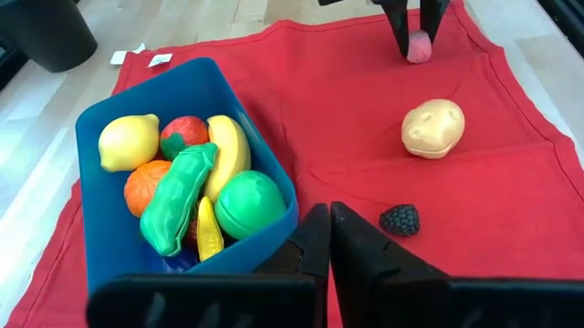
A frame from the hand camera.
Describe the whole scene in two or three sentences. A blue bin full of colourful toy fruits and vegetables sits on a red cloth spread over a light wooden surface. A tan potato-like toy and a dark bumpy berry lie on the cloth outside the bin. Black gripper fingers reach in from the bottom edge, and another black gripper is by a pinkish-red object at the top.
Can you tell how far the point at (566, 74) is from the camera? ~10.9 inches
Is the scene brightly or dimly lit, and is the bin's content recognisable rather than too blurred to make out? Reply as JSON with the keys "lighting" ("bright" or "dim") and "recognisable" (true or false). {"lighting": "bright", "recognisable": true}
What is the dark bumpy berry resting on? The red cloth
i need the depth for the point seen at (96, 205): ~8.1 inches
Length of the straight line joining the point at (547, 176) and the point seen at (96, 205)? ~13.0 inches
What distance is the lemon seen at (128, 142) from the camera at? ~9.4 inches
